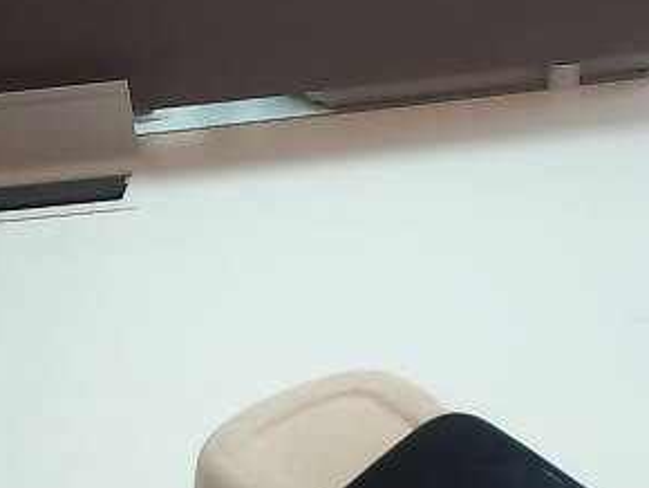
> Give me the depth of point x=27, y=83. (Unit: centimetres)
77.3 centimetres
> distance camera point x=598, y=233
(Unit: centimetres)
55.6 centimetres
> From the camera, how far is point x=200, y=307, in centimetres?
52.0 centimetres
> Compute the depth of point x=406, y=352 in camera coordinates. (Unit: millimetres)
458 millimetres
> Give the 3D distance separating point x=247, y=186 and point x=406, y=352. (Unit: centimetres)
24.9 centimetres
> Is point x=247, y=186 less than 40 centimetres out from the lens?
no
